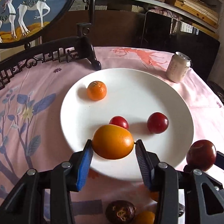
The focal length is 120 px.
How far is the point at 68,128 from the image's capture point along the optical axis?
180 mm

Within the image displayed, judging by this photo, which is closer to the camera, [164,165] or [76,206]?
[164,165]

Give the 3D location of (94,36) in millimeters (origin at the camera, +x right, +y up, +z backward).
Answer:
(-144, 618, -851)

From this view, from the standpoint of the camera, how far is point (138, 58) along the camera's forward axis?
0.416m

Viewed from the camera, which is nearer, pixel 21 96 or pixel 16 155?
pixel 16 155

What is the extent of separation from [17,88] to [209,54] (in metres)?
1.575

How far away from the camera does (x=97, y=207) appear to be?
13.1 centimetres

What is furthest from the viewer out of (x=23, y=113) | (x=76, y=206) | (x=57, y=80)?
(x=57, y=80)

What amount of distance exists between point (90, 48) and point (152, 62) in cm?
23.7

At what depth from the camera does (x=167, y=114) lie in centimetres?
24.5

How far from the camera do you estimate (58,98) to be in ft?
0.800

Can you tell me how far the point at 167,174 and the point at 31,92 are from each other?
0.317 metres

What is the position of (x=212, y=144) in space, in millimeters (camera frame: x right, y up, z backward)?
(117, -39, -101)

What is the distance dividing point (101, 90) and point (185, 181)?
0.202 meters

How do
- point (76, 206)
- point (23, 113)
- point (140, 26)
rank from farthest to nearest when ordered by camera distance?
1. point (140, 26)
2. point (23, 113)
3. point (76, 206)

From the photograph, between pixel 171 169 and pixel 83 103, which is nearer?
pixel 171 169

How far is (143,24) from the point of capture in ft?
2.591

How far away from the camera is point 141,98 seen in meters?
0.268

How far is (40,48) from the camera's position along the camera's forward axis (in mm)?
255

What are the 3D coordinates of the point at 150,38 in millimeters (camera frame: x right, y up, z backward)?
(320, 610, -837)

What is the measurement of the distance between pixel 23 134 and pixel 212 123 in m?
0.447

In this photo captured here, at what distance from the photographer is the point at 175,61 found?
0.998 ft

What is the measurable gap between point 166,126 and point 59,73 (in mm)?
306
